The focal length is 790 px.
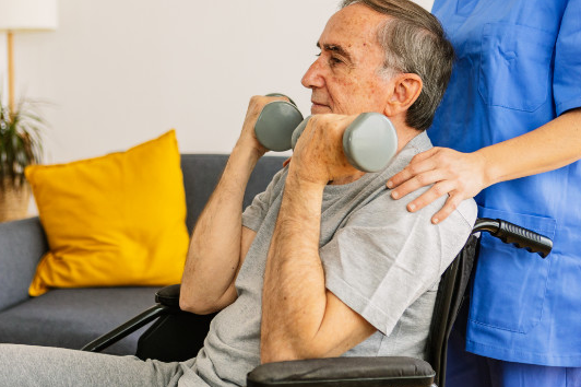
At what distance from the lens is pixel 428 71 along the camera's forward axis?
1.38m

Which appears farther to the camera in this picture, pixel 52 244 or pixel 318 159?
pixel 52 244

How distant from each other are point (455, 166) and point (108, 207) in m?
1.81

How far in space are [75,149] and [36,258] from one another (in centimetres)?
91

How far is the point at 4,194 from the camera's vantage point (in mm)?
3264

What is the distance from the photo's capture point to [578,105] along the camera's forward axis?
1.25 metres

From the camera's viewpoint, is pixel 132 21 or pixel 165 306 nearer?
pixel 165 306

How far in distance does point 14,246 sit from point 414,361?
6.41 ft

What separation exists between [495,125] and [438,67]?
5.9 inches

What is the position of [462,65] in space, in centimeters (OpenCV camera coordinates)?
(31, -23, 142)

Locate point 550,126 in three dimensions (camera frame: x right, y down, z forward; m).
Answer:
(0.42, -0.11, 1.25)

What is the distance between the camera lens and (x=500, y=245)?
52.1 inches

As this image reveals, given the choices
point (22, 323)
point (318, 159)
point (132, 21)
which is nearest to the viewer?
point (318, 159)

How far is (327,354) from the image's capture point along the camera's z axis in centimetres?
117

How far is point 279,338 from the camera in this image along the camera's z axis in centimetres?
120

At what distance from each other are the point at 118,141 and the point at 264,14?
0.89m

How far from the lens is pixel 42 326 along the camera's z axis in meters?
2.45

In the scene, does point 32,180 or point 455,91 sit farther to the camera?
point 32,180

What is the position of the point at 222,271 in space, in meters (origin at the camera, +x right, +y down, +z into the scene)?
(-0.13, 0.15, 1.52)

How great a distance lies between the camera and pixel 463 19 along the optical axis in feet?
4.87

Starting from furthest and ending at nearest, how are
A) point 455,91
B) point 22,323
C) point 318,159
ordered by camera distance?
point 22,323 > point 455,91 > point 318,159

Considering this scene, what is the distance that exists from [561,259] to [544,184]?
0.13 metres

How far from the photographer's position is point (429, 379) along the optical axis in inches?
43.4
